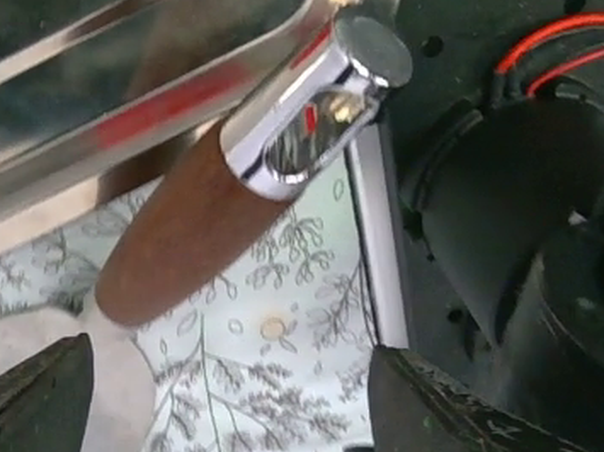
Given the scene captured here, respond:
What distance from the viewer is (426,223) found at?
21.9 cm

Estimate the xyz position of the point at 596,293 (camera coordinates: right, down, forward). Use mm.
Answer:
(50, 12, 130)

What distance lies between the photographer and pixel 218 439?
286 millimetres

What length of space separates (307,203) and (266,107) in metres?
0.10

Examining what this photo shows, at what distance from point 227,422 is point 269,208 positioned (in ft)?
0.52

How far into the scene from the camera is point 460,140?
0.701 ft

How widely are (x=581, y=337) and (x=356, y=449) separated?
20.1 cm

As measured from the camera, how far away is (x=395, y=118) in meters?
0.22

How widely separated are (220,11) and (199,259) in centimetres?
7.0

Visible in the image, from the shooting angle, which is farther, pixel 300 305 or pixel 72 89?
pixel 300 305

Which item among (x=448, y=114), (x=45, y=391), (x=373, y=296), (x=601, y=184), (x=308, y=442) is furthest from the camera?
(x=308, y=442)

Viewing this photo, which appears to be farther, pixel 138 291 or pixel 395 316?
pixel 395 316

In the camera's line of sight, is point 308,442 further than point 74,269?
Yes

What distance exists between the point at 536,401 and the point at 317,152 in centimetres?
5.9

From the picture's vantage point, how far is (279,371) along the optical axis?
0.894ft

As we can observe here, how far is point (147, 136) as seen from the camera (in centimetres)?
20.0

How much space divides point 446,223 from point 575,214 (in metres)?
0.05

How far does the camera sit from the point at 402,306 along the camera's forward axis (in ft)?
0.85

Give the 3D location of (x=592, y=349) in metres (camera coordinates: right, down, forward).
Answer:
(0.045, 0.019, 0.117)

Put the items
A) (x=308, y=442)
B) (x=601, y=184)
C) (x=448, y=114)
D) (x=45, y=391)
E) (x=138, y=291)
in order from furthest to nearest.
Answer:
(x=308, y=442)
(x=448, y=114)
(x=138, y=291)
(x=601, y=184)
(x=45, y=391)

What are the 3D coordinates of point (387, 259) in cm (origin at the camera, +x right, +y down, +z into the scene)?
(2.8, 1.1, 24.7)

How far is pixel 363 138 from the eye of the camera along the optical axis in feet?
0.72

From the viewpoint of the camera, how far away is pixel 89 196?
206 mm
